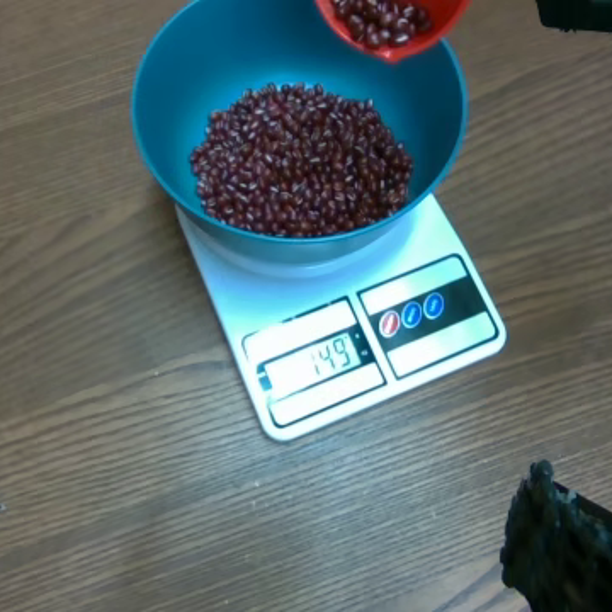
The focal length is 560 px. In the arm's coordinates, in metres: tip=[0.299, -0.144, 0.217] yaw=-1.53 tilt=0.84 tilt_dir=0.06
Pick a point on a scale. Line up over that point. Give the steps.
Scale: at (464, 334)
Going straight down, the gripper lands at: (262, 521)
Offset right in the image ≈ 0.117 m
Offset up in the image ≈ 0.101 m
Image right, in the arm's axes = (cos(yaw), sin(yaw)) = (cos(-1.53), sin(-1.53)) = (0.041, -0.999)
Image up, in the arm's axes = (-sin(yaw), cos(yaw)) = (0.999, 0.041)
Move = offset right × image right + offset up × image up = 0.117 × (0.041, -0.999) + 0.101 × (0.999, 0.041) = (0.106, -0.113) m
New position = tip + move = (0.299, -0.144) + (0.106, -0.113) = (0.405, -0.257) m
Length of the move = √(0.106² + (-0.113)²) = 0.155 m
Lined up before moving (within 0.02 m)? 0.155 ≥ 0.02, so no
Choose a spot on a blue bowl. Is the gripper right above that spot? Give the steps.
Blue bowl: at (157, 118)
Going straight down, the gripper lands at: (262, 521)
Offset right in the image ≈ -0.056 m
Offset up in the image ≈ 0.201 m
Image right, in the arm's axes = (cos(yaw), sin(yaw)) = (cos(-1.53), sin(-1.53)) = (0.041, -0.999)
Image up, in the arm's axes = (-sin(yaw), cos(yaw)) = (0.999, 0.041)
Move = offset right × image right + offset up × image up = -0.056 × (0.041, -0.999) + 0.201 × (0.999, 0.041) = (0.199, 0.064) m
New position = tip + move = (0.299, -0.144) + (0.199, 0.064) = (0.498, -0.080) m
Length of the move = √(0.199² + 0.064²) = 0.209 m
Lined up (within 0.02 m)? 0.209 ≥ 0.02, so no
